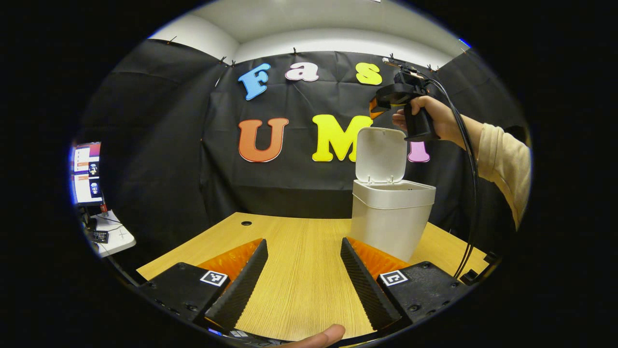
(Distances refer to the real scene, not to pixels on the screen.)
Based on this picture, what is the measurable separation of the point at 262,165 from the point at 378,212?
66.5 cm

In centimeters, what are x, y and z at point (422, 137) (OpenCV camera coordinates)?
(24.6, -9.6, 25.3)

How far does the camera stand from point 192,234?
0.680 metres

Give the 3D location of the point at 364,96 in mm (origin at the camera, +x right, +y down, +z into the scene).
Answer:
(346, -545, 770)

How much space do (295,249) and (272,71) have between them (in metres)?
1.144

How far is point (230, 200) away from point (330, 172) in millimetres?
611

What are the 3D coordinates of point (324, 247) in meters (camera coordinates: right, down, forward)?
(0.063, 0.286, 0.494)

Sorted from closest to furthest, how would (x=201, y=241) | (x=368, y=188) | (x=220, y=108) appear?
1. (x=368, y=188)
2. (x=201, y=241)
3. (x=220, y=108)

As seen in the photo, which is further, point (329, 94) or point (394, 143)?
point (329, 94)

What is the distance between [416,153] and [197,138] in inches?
50.66

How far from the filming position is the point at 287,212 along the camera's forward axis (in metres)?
0.805

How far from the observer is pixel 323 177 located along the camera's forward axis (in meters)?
0.796

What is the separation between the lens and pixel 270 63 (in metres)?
0.781

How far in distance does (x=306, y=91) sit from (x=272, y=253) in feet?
3.050

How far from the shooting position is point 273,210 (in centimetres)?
81.0

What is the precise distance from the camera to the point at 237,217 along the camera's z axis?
721mm

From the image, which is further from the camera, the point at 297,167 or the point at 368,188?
the point at 297,167

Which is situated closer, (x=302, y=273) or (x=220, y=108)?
(x=302, y=273)

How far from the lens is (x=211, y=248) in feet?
1.321

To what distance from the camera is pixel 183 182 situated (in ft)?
2.140

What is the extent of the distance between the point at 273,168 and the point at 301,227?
0.375m

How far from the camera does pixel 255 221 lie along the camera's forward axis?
69.2 cm

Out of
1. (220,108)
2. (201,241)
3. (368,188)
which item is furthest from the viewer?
(220,108)
